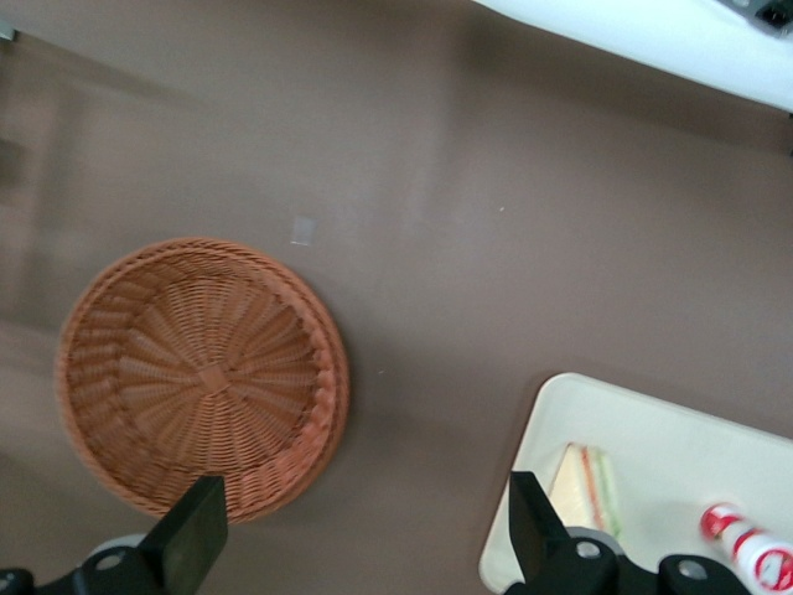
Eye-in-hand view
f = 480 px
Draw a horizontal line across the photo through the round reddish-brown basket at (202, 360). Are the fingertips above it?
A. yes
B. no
B. no
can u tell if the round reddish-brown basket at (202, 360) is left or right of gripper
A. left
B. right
A. left
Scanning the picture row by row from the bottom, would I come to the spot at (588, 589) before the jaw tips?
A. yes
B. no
A. yes
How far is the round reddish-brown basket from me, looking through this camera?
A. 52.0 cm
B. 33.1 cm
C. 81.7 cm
A. 52.0 cm
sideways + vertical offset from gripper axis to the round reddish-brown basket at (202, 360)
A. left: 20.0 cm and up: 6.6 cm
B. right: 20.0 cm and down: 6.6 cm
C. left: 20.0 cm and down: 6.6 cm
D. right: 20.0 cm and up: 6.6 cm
C. left: 20.0 cm and down: 6.6 cm
